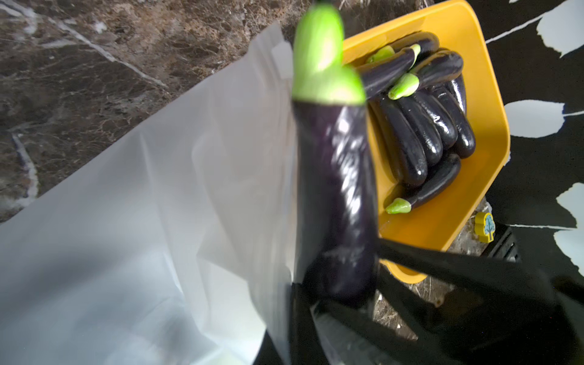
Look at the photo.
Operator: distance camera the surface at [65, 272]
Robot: Approx. 14.5 cm.
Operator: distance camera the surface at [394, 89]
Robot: Approx. 26.0 cm.
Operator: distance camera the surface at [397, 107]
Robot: Approx. 27.7 cm.
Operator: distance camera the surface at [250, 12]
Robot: Approx. 23.3 cm.
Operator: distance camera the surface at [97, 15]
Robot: Approx. 17.2 cm.
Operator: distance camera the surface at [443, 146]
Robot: Approx. 32.3 cm.
